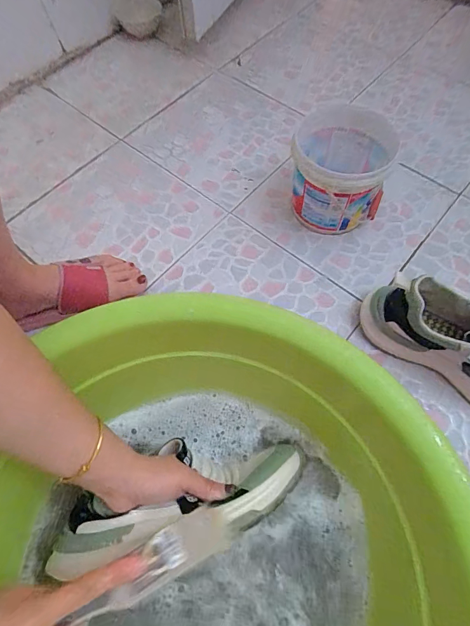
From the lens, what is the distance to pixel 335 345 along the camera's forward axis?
0.332m

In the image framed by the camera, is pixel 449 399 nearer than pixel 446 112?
Yes

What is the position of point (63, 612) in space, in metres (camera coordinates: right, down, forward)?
(-0.131, 0.228, 0.273)

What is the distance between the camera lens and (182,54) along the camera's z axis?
836 mm

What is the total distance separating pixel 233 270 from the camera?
0.595m

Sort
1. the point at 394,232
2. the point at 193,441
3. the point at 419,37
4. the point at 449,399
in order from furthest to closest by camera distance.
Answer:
the point at 419,37
the point at 394,232
the point at 449,399
the point at 193,441

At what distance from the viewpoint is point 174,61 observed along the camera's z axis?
0.777 metres

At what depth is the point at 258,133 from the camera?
71.0 centimetres

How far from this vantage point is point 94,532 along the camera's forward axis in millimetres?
360

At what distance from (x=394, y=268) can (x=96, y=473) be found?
506 millimetres

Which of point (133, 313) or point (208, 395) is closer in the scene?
point (133, 313)

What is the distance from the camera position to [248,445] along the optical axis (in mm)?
446

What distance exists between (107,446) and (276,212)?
0.462m

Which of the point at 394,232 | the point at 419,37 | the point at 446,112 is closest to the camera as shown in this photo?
the point at 394,232

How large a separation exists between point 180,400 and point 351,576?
10.58 inches

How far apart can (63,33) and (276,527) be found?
983 mm

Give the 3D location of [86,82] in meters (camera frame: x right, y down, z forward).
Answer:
(-0.326, -0.506, 0.785)

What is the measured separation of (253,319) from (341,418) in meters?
0.136

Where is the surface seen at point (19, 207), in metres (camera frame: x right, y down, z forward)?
(-0.384, -0.187, 0.637)

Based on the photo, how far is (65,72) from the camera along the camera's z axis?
795 millimetres

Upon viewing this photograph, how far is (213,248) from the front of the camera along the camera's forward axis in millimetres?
610

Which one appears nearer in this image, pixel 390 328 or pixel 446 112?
pixel 390 328

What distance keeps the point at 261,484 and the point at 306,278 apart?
33.1 cm
